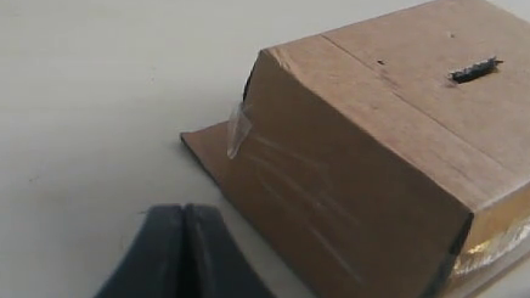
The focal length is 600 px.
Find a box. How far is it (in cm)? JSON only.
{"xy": [404, 176], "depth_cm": 26.2}
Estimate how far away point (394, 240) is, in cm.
27.3
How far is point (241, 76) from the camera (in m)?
0.500
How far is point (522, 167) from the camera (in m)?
0.268
